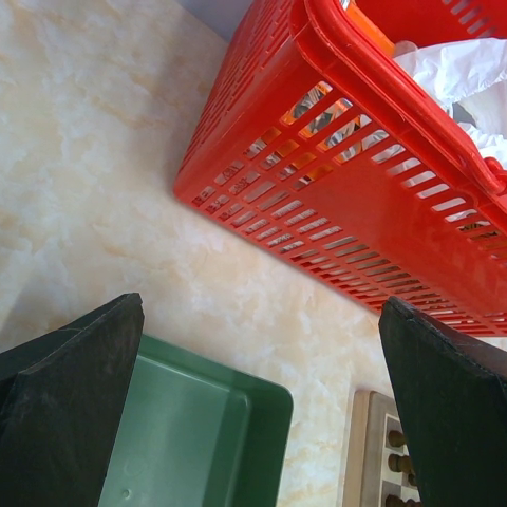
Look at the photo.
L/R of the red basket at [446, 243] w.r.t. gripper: Right
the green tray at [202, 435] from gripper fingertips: 23 cm
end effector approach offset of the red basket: 14 cm
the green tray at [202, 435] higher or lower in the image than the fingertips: Lower
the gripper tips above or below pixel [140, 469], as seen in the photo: Above
